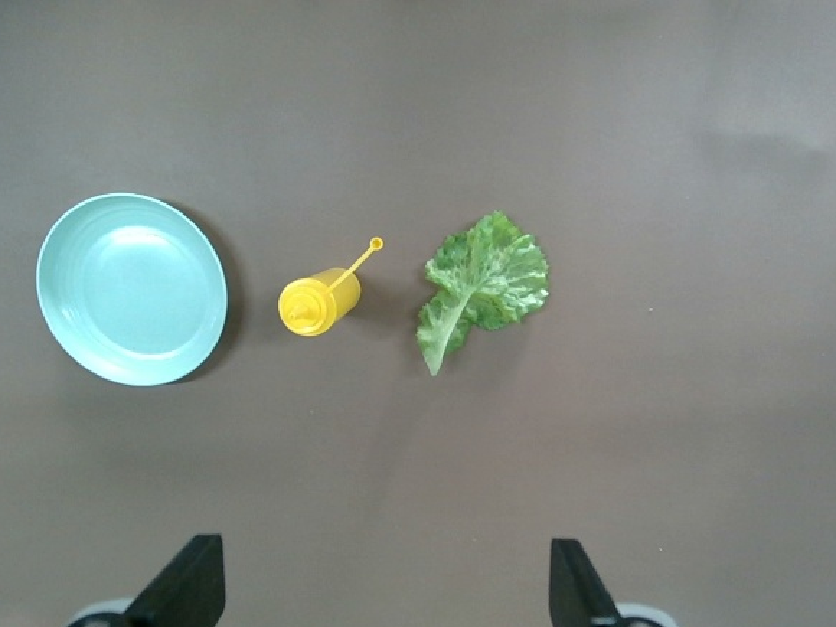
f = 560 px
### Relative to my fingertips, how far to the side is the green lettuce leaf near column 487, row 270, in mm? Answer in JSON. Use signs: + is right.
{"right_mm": 75}

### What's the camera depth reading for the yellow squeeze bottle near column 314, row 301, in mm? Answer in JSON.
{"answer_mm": 441}

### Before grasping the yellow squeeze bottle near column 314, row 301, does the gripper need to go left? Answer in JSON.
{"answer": true}

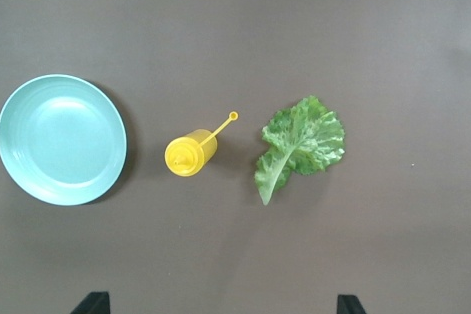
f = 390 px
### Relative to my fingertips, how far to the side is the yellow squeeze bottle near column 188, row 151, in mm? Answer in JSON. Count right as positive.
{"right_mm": -61}

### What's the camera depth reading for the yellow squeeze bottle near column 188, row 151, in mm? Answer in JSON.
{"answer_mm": 451}

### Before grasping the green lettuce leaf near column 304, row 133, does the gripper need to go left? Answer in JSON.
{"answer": false}

